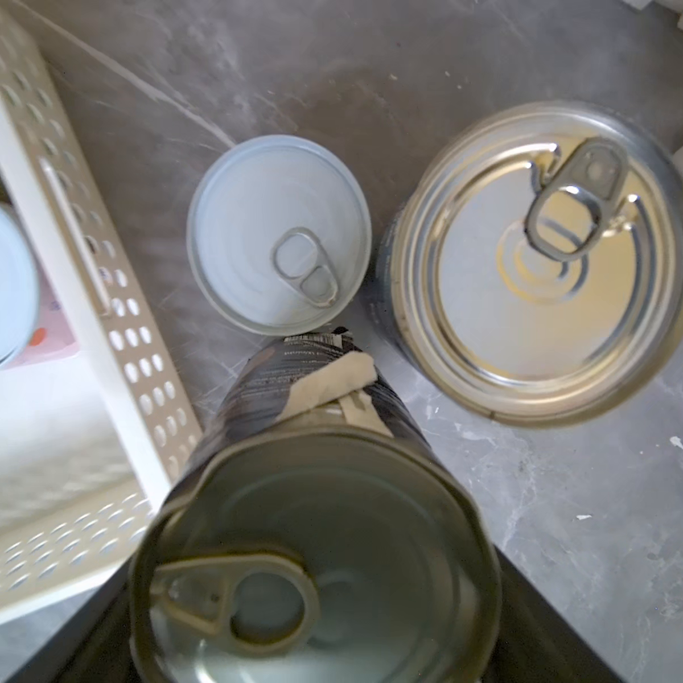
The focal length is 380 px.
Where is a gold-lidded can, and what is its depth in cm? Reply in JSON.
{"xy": [544, 260], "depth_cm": 10.7}
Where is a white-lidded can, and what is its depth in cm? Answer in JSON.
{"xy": [278, 234], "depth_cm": 15.6}
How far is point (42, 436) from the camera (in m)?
0.229
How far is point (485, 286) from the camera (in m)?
0.109
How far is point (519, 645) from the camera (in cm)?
7.0
